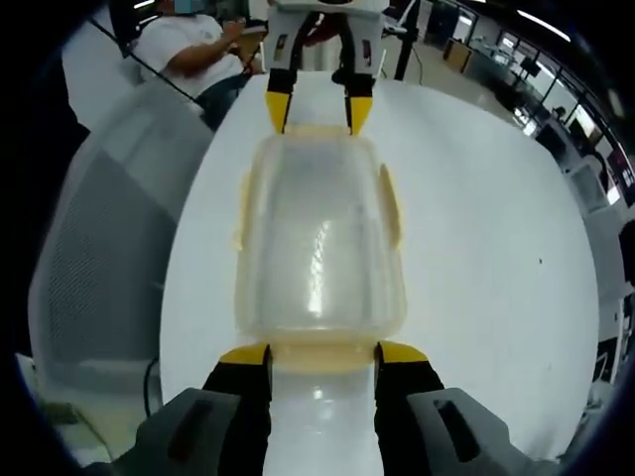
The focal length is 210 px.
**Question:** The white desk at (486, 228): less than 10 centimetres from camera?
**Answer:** no

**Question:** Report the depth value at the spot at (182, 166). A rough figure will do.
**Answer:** 27 centimetres

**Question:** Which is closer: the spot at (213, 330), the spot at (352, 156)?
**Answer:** the spot at (213, 330)

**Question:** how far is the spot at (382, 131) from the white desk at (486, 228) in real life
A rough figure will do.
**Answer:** 23 centimetres

